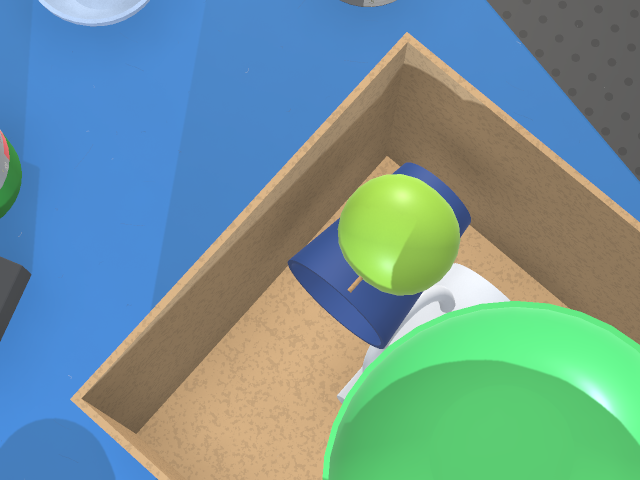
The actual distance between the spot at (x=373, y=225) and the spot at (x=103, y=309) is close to 27.3 cm.
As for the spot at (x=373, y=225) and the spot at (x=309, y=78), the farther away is the spot at (x=309, y=78).
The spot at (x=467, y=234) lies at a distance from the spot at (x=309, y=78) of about 15.5 cm.
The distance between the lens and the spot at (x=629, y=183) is 94.4 cm.
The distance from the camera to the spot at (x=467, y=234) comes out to 93.2 cm.
